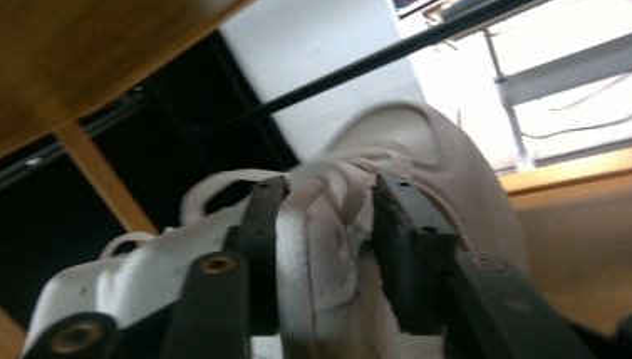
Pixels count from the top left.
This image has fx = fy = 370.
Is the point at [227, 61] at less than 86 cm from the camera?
no
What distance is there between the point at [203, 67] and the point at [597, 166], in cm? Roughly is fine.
It comes to 161 cm.
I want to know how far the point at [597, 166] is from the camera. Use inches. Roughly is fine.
8 in, roughly.
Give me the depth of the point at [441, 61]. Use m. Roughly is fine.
Roughly 1.64 m from the viewpoint.
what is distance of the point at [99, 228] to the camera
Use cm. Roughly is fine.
Roughly 112 cm.
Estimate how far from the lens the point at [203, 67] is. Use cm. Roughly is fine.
Around 160 cm.
